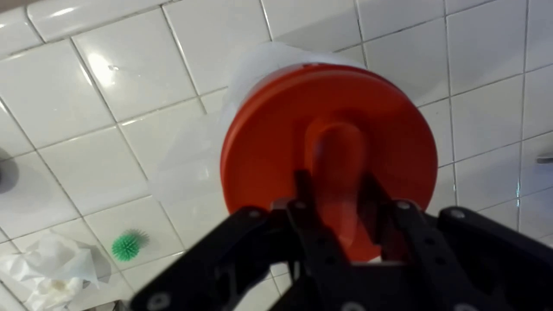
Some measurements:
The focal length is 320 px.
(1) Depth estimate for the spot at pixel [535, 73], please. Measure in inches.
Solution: 17.9 in
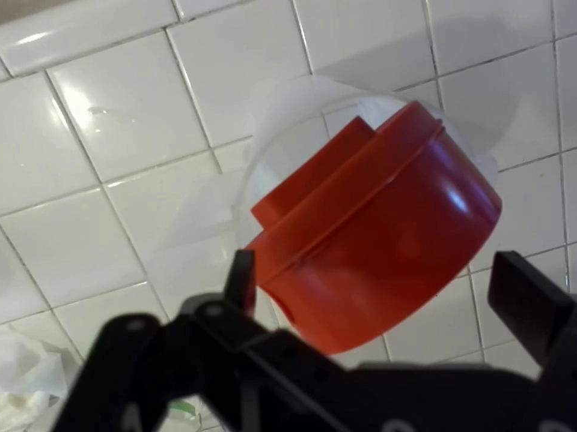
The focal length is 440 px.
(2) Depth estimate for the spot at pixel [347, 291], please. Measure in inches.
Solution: 7.3 in
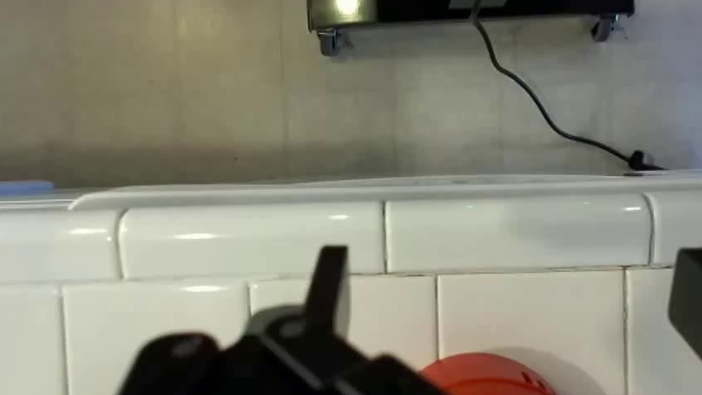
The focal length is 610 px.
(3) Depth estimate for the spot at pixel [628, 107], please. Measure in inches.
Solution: 50.3 in
